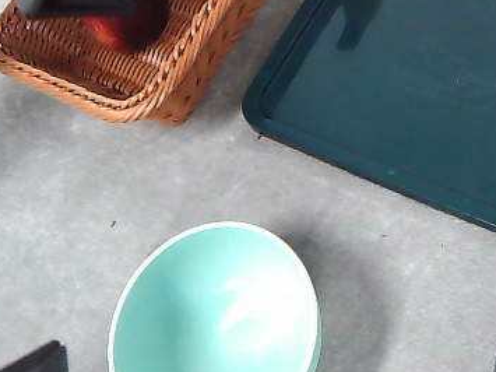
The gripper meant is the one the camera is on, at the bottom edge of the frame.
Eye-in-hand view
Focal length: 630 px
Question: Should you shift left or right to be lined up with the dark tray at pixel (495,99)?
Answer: right

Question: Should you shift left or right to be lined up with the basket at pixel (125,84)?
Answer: left

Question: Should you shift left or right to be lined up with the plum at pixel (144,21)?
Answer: left

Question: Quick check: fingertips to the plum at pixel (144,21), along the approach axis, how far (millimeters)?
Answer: 396 mm

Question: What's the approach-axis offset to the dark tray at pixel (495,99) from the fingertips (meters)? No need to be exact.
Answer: 0.27 m

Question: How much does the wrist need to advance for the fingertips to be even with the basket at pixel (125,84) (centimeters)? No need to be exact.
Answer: 39 cm

